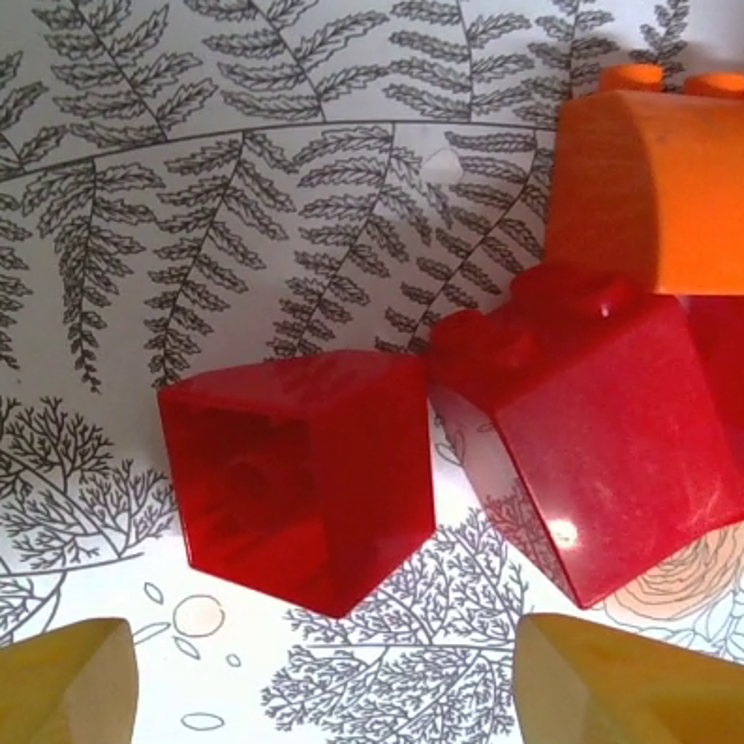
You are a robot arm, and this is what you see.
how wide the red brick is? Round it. Approx. 4 centimeters
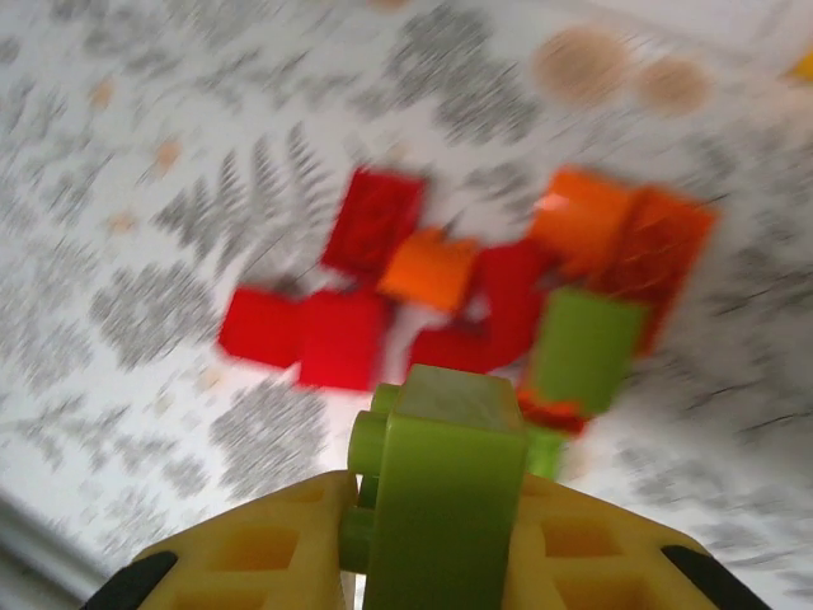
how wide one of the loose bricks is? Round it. Approx. 3 centimeters
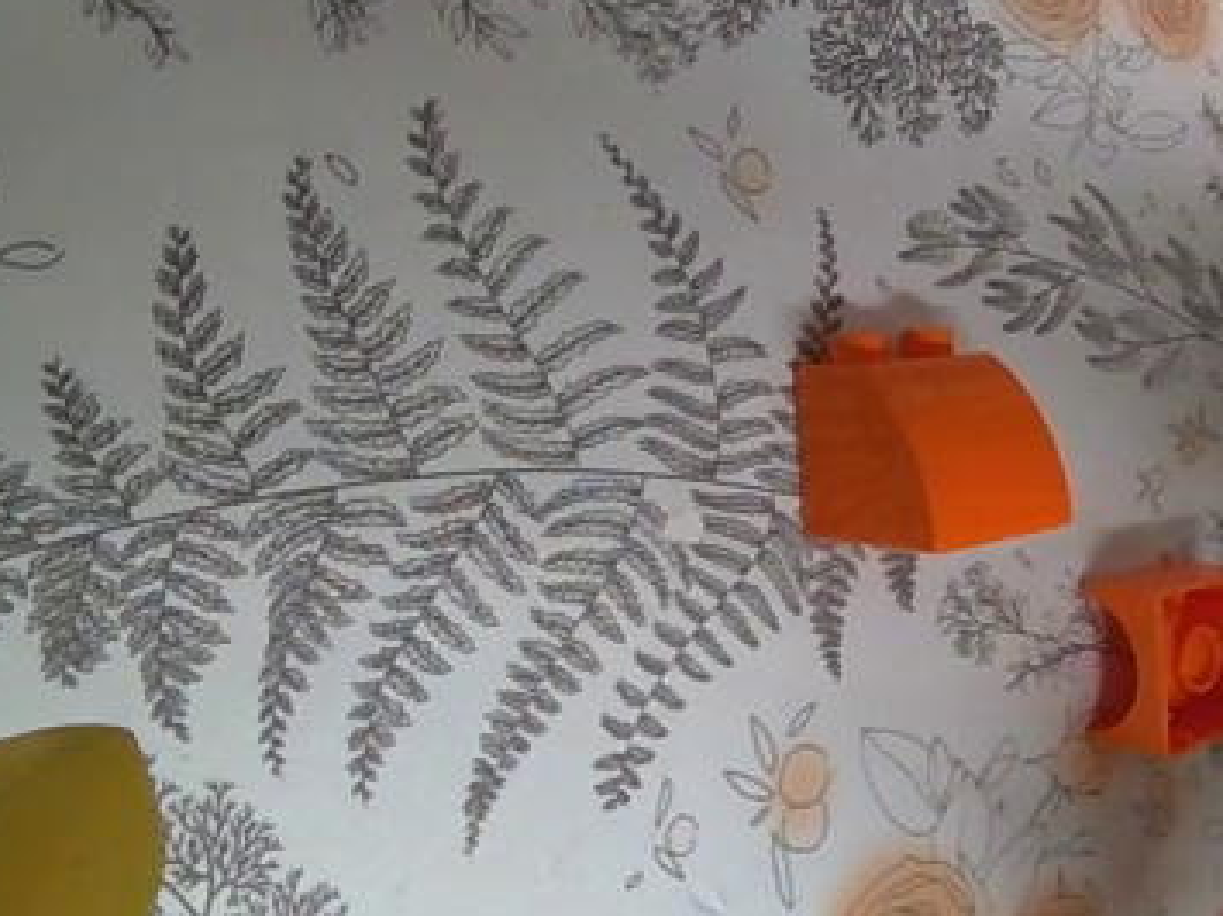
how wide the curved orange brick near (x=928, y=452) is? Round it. Approx. 4 centimeters
